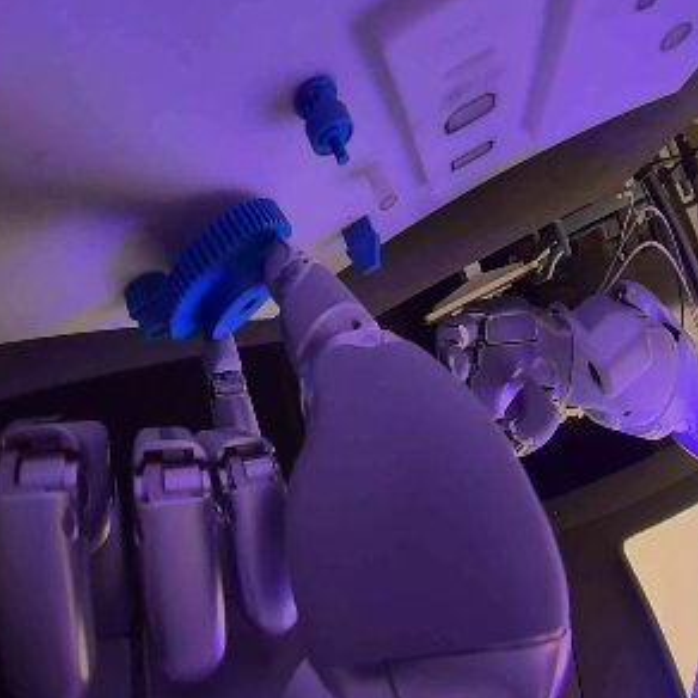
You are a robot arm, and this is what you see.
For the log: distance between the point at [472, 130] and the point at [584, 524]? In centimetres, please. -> 286.9 cm
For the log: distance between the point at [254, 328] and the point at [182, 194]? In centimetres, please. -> 23.1 cm
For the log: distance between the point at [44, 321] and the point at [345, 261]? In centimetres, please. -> 20.2 cm
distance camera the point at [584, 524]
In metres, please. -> 2.038 m
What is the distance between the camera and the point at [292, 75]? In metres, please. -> 0.080 m
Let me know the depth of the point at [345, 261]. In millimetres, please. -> 251 mm
